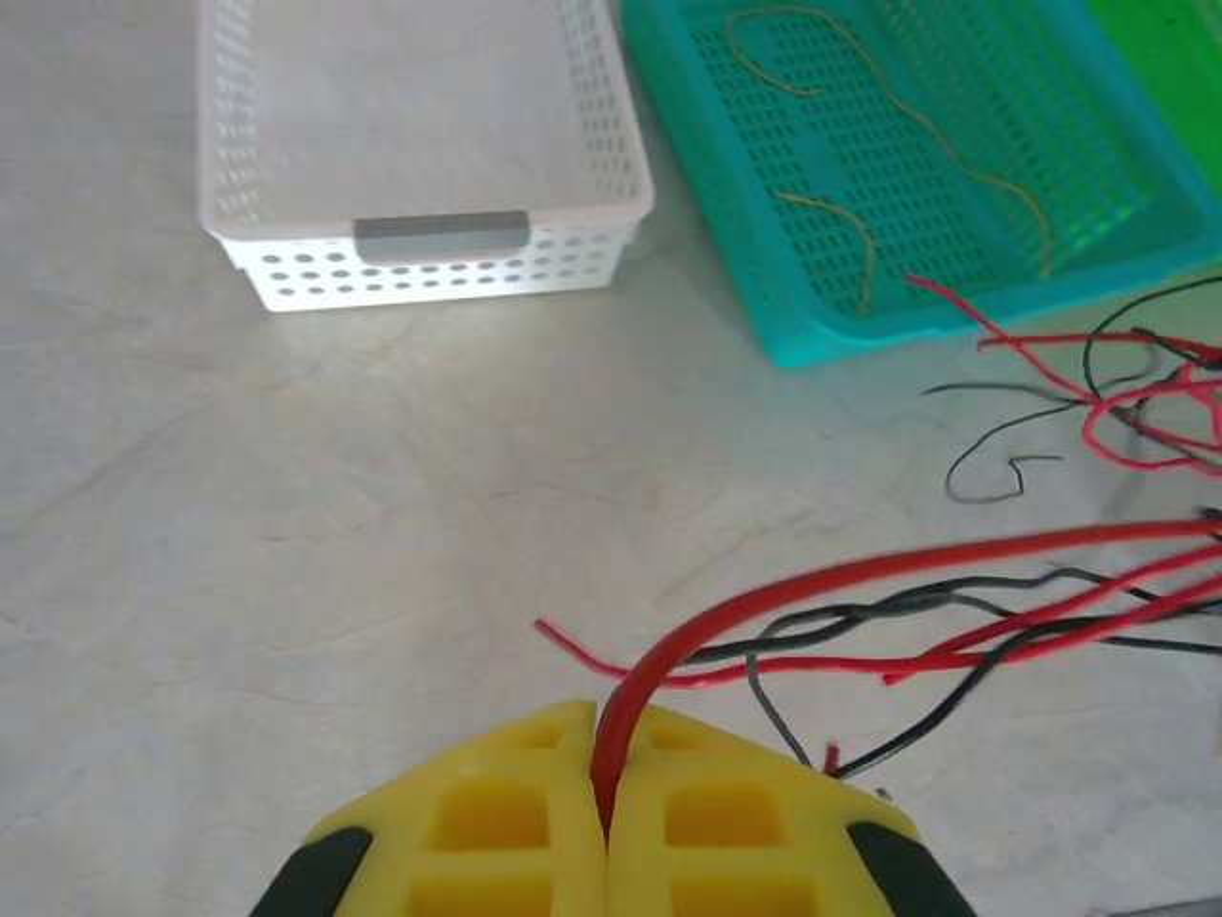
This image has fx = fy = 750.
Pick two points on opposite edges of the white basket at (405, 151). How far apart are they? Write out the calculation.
Actual size ≈ 20.6 cm
Opposite edges: (201, 155), (644, 155)
Apparent size = 644 - 201 = 443 px
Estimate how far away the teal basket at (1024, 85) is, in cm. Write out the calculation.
Actual size ≈ 25.3 cm
Opposite edges: (695, 187), (1141, 90)
Apparent size = sqrt((1141 - 695)^2 + (187 - 90)^2) = 456 px
Depth = focal length * actual size / apparent size = 750 * 25.3 / 456 = 41.6 cm
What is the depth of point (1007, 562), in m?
0.418
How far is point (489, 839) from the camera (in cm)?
7.3
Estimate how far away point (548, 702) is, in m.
0.356
